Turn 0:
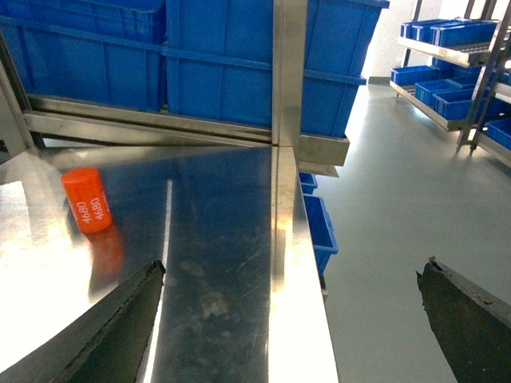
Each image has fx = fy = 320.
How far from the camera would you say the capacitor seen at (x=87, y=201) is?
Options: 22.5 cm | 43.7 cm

43.7 cm

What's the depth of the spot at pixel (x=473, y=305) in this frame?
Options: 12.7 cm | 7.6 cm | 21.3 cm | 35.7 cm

7.6 cm

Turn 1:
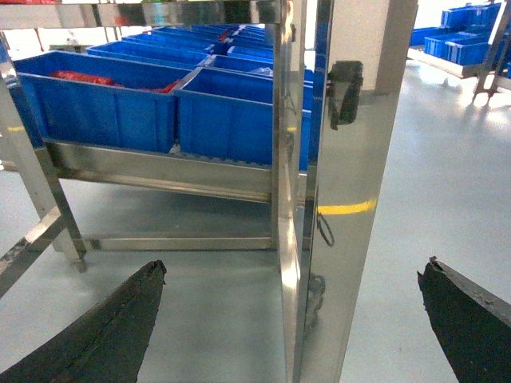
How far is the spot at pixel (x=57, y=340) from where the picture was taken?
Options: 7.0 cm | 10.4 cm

7.0 cm

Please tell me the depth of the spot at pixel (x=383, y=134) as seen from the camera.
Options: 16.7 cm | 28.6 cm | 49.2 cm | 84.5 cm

16.7 cm

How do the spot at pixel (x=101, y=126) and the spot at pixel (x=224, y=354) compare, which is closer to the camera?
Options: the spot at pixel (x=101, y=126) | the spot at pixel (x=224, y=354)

the spot at pixel (x=224, y=354)

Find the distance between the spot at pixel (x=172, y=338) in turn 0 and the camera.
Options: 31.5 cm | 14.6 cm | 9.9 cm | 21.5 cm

31.5 cm

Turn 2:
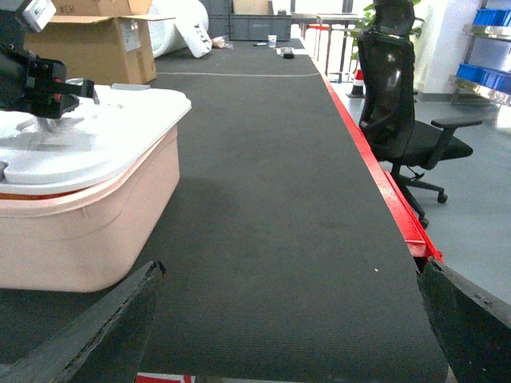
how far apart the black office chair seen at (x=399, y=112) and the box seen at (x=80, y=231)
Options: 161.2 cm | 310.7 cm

161.2 cm

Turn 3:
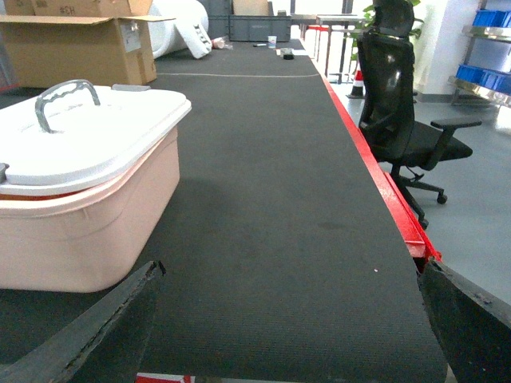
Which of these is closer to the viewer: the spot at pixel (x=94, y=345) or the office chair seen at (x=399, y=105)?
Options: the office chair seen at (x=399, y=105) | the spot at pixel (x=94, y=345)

the spot at pixel (x=94, y=345)

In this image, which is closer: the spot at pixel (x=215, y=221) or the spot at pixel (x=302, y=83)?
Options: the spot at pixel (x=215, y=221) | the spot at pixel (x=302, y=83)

the spot at pixel (x=215, y=221)

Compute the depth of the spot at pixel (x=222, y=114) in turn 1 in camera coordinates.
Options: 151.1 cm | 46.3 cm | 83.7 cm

83.7 cm

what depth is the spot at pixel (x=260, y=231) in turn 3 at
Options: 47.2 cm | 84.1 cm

47.2 cm

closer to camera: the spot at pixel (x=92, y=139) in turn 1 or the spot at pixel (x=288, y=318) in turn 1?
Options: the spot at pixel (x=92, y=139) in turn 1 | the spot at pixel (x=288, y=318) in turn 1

the spot at pixel (x=288, y=318) in turn 1

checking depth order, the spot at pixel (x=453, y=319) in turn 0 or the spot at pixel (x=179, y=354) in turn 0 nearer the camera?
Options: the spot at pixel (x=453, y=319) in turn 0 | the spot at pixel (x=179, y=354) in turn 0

the spot at pixel (x=453, y=319) in turn 0

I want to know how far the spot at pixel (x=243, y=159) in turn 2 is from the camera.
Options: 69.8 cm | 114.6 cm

69.8 cm

